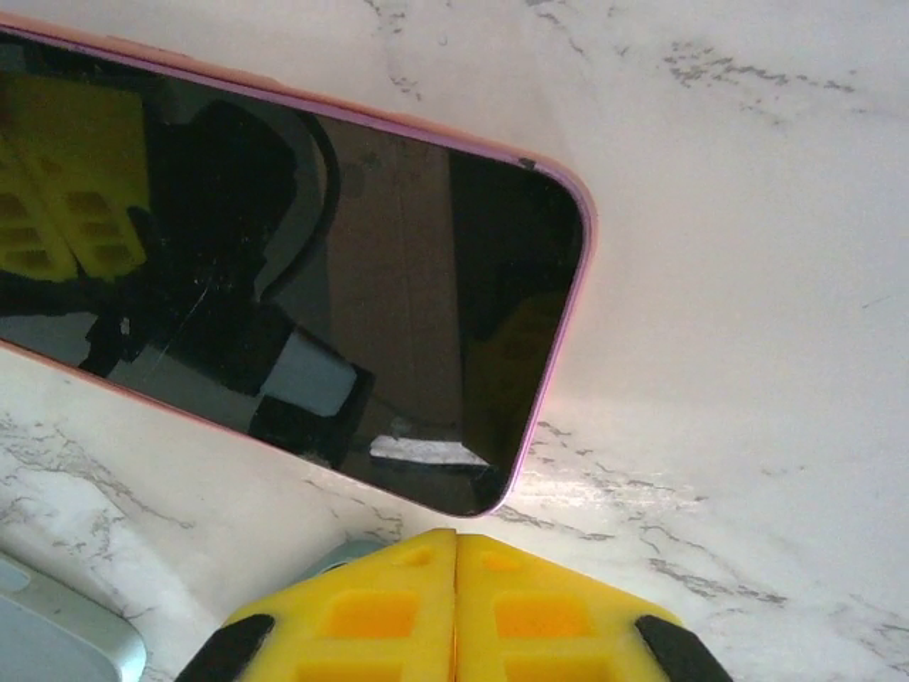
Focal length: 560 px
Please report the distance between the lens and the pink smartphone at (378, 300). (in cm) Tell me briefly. In this image, the depth of the pink smartphone at (378, 300) is roughly 10.5cm.
